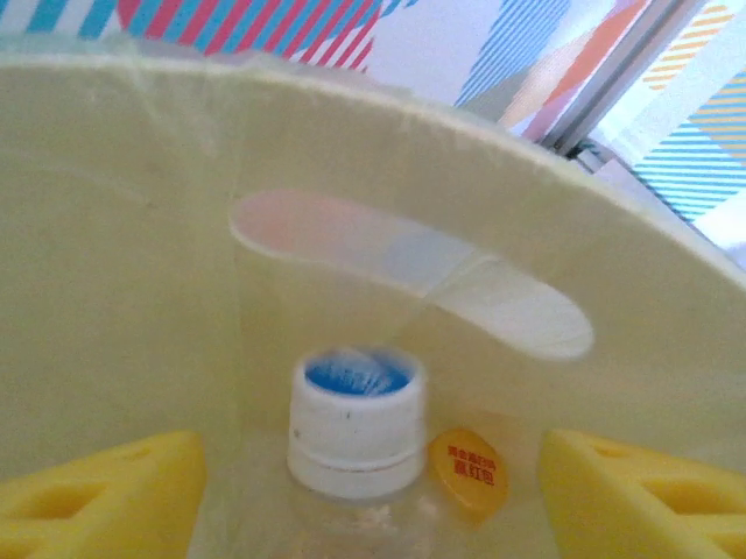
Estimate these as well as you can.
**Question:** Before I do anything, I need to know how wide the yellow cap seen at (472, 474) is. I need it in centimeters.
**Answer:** 2.9

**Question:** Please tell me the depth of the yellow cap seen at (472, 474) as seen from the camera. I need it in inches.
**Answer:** 6.0

